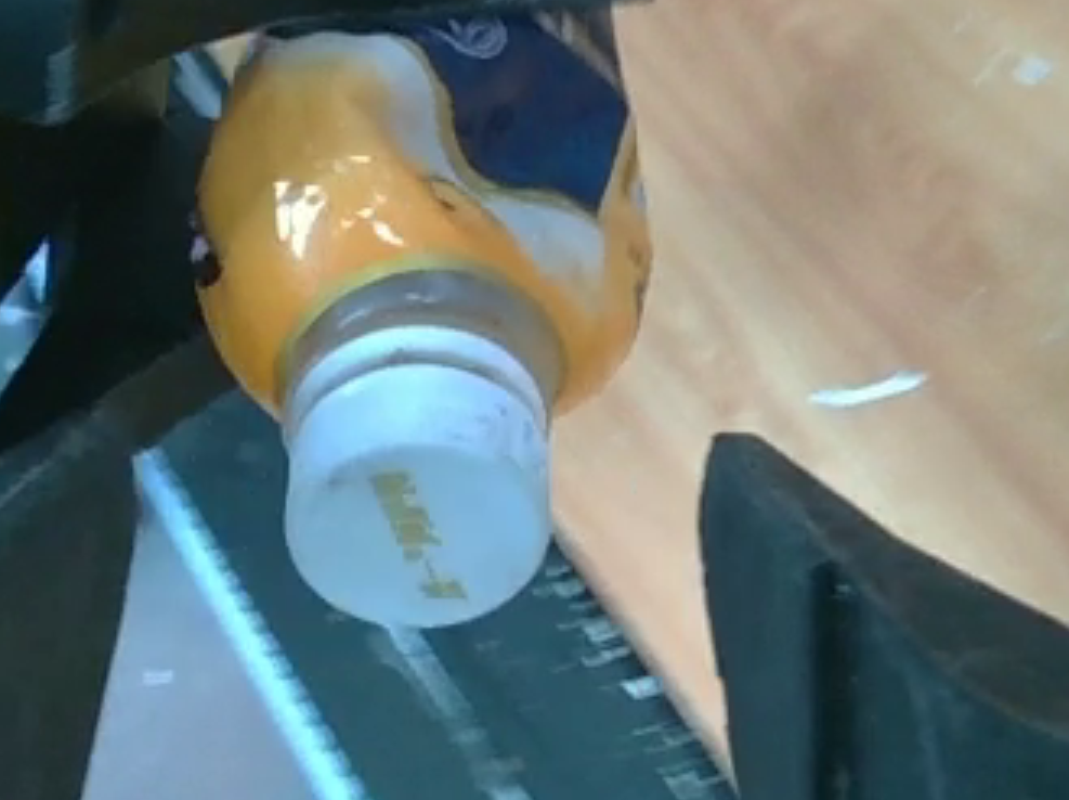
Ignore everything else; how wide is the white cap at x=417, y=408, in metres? About 0.029 metres across.
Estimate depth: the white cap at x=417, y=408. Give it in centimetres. The depth is 15.3 centimetres.
